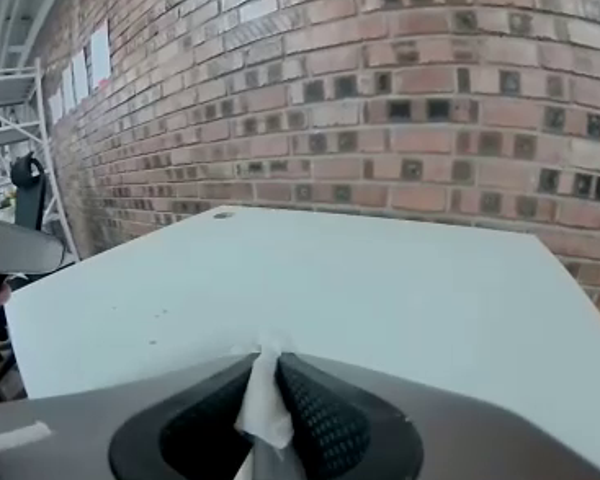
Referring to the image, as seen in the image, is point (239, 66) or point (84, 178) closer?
point (239, 66)

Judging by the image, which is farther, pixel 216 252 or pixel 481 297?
pixel 216 252

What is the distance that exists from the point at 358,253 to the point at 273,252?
136 millimetres

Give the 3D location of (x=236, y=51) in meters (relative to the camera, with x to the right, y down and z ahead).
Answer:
(-0.160, -0.509, 0.547)

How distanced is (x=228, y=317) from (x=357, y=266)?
189 millimetres

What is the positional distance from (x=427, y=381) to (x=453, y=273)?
7.51 inches

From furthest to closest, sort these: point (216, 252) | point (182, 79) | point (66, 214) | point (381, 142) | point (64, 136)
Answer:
1. point (66, 214)
2. point (64, 136)
3. point (182, 79)
4. point (381, 142)
5. point (216, 252)

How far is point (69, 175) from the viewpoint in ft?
4.40

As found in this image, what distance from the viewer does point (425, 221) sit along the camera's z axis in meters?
0.52

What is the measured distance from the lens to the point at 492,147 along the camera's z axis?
16.08 inches

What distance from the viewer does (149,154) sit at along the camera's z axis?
2.738ft

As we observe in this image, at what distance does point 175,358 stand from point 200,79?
2.479ft

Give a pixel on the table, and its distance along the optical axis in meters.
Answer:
[399, 286], 0.294 meters

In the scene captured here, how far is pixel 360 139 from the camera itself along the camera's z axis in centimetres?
51.7

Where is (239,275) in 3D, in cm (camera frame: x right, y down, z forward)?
(-8.4, 5.0, 33.6)

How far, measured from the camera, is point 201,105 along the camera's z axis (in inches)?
25.75

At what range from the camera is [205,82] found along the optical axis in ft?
2.04

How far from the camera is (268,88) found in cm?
55.5

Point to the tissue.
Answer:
[262,412]
